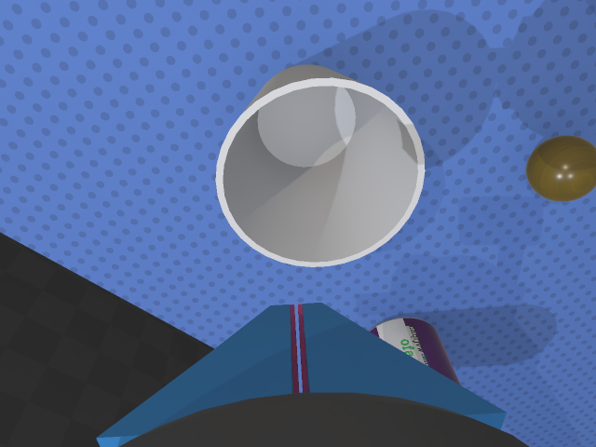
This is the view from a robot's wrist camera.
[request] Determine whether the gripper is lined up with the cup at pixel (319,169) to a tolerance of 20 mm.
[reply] No
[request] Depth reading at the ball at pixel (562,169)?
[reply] Maybe 251 mm.
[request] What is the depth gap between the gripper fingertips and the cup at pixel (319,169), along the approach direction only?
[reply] 159 mm more.
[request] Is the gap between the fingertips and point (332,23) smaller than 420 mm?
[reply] Yes
